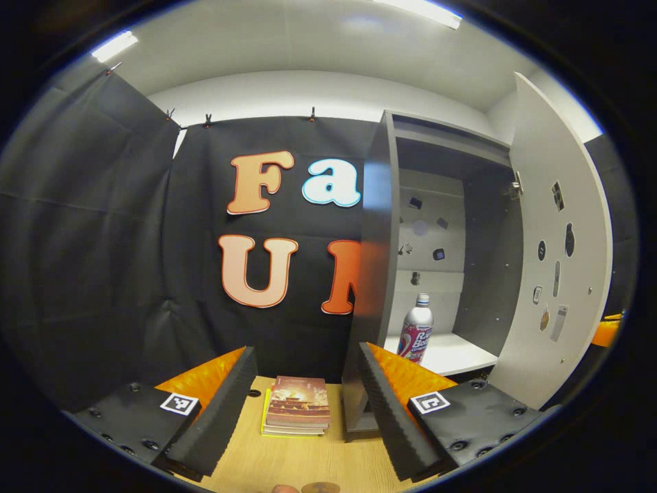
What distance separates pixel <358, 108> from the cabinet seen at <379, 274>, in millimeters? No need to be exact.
1062 mm
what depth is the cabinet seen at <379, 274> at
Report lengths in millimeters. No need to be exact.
414 mm
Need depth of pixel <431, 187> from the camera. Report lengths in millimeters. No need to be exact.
655 mm
